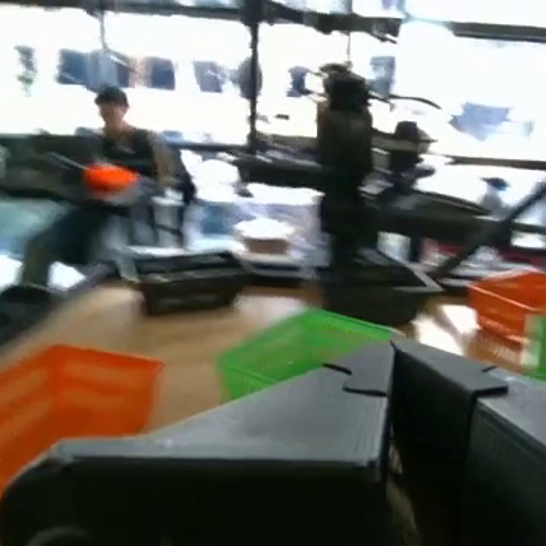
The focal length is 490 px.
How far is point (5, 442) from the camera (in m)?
0.361
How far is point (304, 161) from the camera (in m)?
0.562
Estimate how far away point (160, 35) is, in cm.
190.6
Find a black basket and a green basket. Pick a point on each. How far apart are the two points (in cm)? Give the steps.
Black basket: at (184, 281), depth ≈ 67.7 cm
Green basket: at (319, 334), depth ≈ 53.4 cm
Offset in the image plane ≈ 20.2 cm
Depth offset = 67.7 − 53.4 = 14.3 cm
Straight-line distance = √(offset in the image plane² + depth offset²) = √(20.2² + 14.3²) = 24.7 cm
